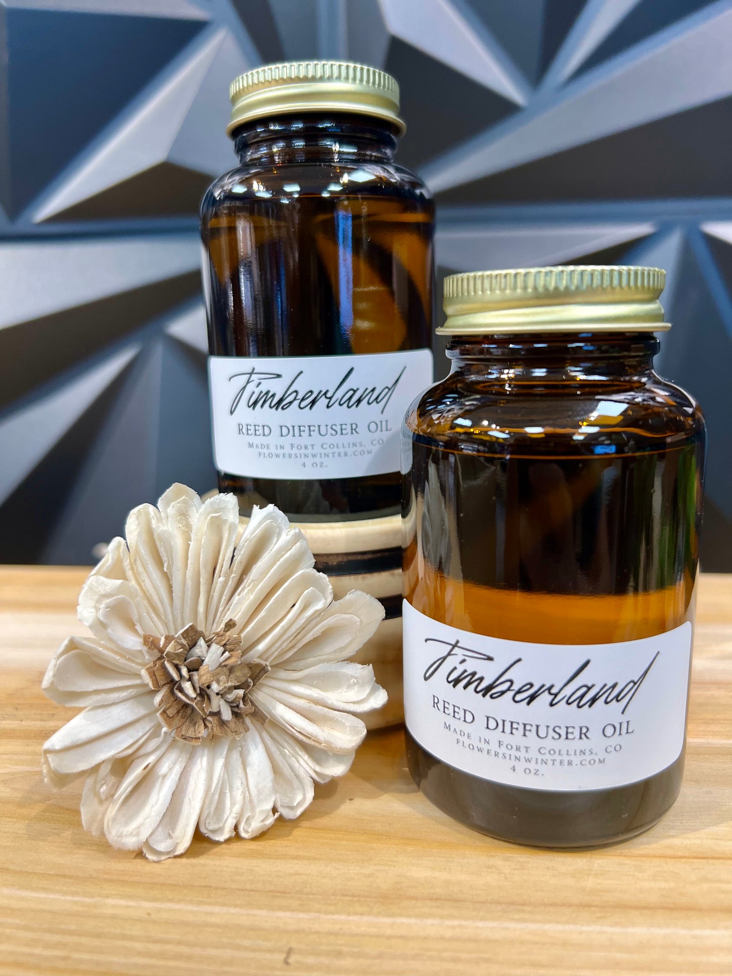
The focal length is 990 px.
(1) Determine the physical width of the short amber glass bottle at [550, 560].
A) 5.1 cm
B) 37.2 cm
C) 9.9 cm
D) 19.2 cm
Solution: A
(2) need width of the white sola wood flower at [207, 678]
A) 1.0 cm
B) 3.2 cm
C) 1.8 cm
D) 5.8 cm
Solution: D
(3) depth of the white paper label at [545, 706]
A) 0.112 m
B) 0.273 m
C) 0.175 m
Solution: C
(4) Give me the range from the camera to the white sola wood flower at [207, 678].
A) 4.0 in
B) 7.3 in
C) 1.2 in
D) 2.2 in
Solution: B
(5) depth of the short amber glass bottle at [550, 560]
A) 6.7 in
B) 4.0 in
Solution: A
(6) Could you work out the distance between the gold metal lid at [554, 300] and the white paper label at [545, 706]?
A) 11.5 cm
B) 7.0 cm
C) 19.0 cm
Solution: B
